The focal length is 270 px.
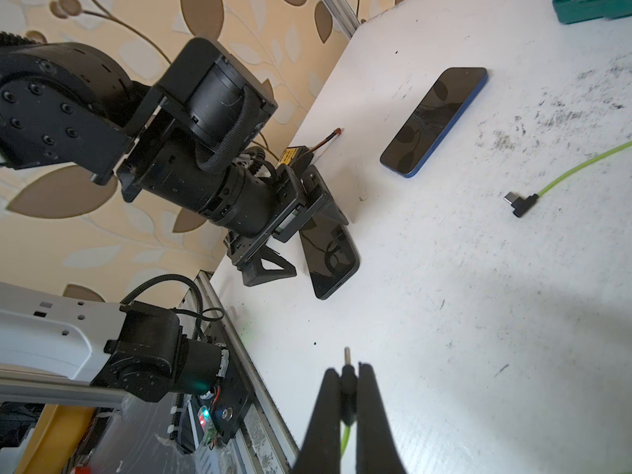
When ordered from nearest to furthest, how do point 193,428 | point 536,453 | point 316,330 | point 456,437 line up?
1. point 536,453
2. point 456,437
3. point 316,330
4. point 193,428

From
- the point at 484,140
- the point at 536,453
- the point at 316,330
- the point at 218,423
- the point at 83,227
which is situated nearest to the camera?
the point at 536,453

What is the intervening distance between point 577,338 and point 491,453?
0.087 metres

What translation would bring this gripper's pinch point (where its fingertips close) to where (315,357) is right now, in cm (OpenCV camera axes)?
(-0.9, 7.6, 20.3)

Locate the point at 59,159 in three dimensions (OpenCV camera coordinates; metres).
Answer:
(-0.170, -0.049, 0.195)

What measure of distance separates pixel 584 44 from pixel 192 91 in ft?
1.153

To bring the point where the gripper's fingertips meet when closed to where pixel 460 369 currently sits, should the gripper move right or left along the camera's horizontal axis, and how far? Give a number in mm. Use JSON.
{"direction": "right", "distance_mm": 99}

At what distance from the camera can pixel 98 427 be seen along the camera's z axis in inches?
25.54

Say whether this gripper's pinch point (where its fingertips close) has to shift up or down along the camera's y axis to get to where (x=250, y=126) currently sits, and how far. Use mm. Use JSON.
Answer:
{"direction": "up", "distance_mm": 132}

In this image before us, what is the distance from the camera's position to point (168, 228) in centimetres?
62.1

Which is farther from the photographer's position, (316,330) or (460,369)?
(316,330)

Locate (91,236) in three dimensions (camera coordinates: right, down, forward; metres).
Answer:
(-0.434, -0.003, 0.564)

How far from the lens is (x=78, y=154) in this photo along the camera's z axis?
0.196m

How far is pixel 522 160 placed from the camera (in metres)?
0.220

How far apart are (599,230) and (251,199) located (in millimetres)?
283

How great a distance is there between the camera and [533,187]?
20.5 centimetres

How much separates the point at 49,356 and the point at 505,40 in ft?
1.916

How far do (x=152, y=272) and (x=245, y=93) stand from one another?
0.556 meters

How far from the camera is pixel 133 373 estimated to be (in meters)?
0.313

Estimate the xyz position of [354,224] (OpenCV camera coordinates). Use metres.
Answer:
(0.053, -0.015, 0.347)

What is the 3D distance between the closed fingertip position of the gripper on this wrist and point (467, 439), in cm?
14.2

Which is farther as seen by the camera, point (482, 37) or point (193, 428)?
point (193, 428)

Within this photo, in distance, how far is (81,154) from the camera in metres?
0.196

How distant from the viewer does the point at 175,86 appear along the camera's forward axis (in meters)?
0.206

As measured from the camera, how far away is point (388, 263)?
0.280 metres

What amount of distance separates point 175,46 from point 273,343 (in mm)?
570

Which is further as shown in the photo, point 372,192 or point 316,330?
point 372,192
